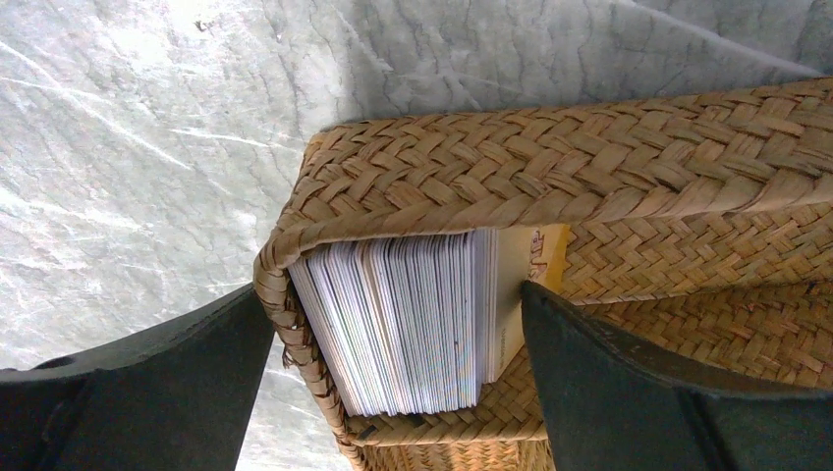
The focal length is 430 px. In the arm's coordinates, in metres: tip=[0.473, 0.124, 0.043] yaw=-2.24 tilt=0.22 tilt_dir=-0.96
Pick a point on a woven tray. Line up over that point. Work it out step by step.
Woven tray: pixel (684, 181)
Spot straight below the gripper: (398, 287)
Offset right in the picture ≈ 0.062 m
Offset up in the picture ≈ 0.060 m
Picture right, in the arm's axes = (cos(yaw), sin(yaw)) = (cos(-2.24), sin(-2.24)) = (-0.620, -0.784)
Picture up, in the arm's axes = (-sin(yaw), cos(yaw)) = (0.784, -0.620)
Move = offset right * picture right + offset up * picture up = 0.062 * (-0.620, -0.784) + 0.060 * (0.784, -0.620) = (0.009, -0.086) m
Goal = tip + move = (0.473, 0.124) + (0.009, -0.086) = (0.482, 0.038) m
Distance to move = sqrt(0.009^2 + (-0.086)^2) = 0.086 m
Lined up before the move (within 0.02 m)? 0.086 >= 0.02, so no
